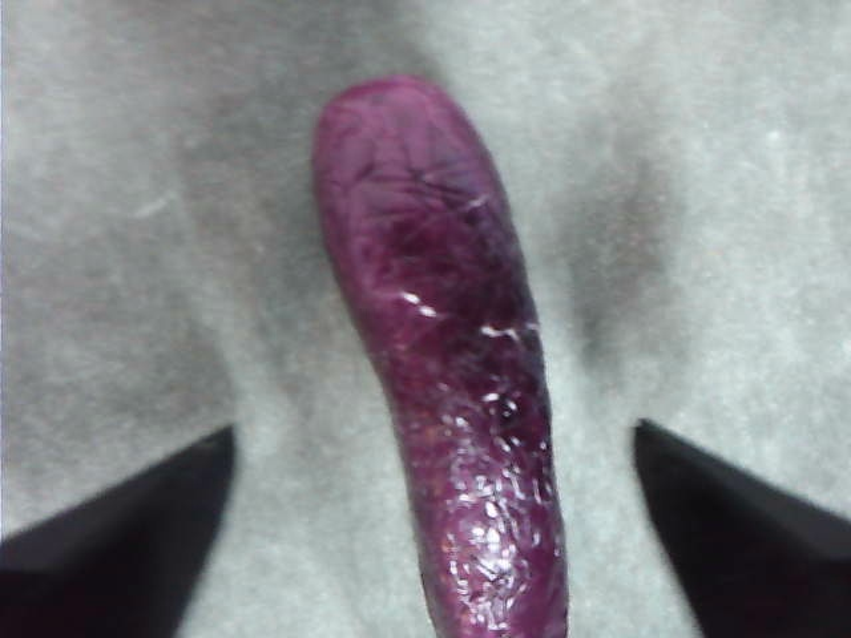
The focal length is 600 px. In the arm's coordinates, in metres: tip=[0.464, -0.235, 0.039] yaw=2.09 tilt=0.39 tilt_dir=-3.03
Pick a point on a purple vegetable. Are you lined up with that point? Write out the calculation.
Purple vegetable: at (454, 359)
Going straight down, the gripper lands at: (435, 441)
Gap right in the picture ≈ 0.001 m
Gap up in the picture ≈ 0.019 m
Picture right, in the arm's axes = (cos(yaw), sin(yaw)) = (cos(2.09), sin(2.09)) = (-0.496, 0.868)
Picture up, in the arm's axes = (-sin(yaw), cos(yaw)) = (-0.868, -0.496)
Move = gap right × picture right + gap up × picture up = 0.001 × (-0.496, 0.868) + 0.019 × (-0.868, -0.496) = (-0.017, -0.009) m
Goal = tip + move = (0.464, -0.235) + (-0.017, -0.009) = (0.447, -0.244) m
Length of the move = √((-0.017)² + (-0.009)²) = 0.019 m
Lined up (within 0.02 m)? 0.019 < 0.02, so yes
